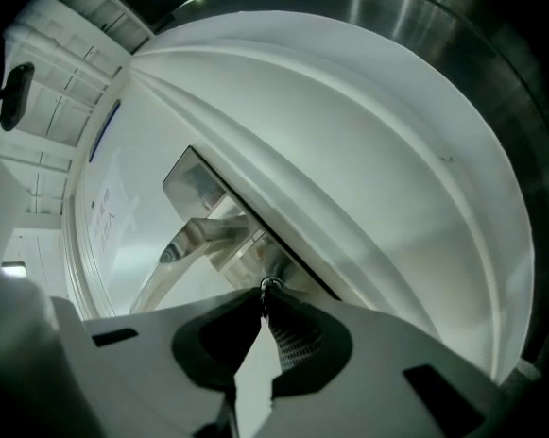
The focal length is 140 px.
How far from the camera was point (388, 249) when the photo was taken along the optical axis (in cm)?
8.0

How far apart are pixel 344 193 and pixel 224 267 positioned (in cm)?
12.3

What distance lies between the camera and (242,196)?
13.8cm

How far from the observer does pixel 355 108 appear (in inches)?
2.96

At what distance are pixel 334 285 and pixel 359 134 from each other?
0.12m

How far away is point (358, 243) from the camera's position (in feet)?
0.29

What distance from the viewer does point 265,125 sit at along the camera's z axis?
10.0 centimetres

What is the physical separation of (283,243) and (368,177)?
8.3 centimetres

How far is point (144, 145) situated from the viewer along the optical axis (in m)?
0.19

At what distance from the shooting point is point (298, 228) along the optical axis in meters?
0.10

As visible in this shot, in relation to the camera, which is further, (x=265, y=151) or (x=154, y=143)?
(x=154, y=143)

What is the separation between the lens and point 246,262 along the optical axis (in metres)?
0.13

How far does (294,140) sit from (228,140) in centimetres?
6.2

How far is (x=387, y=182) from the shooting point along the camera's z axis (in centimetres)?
7.4

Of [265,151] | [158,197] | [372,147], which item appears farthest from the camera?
[158,197]

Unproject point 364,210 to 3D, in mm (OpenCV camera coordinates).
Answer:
(57, -6, 83)

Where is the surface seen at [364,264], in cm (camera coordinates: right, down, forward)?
(6.2, 3.1, 8.8)

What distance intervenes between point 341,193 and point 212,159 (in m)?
0.14

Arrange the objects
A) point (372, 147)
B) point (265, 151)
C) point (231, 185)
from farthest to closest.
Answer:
point (231, 185) > point (265, 151) > point (372, 147)

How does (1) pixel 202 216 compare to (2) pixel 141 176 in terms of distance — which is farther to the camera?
(2) pixel 141 176

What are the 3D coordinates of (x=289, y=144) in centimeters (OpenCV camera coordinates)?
(1.1, -5.3, 9.5)

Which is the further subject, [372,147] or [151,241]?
[151,241]

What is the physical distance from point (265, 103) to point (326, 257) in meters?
0.13
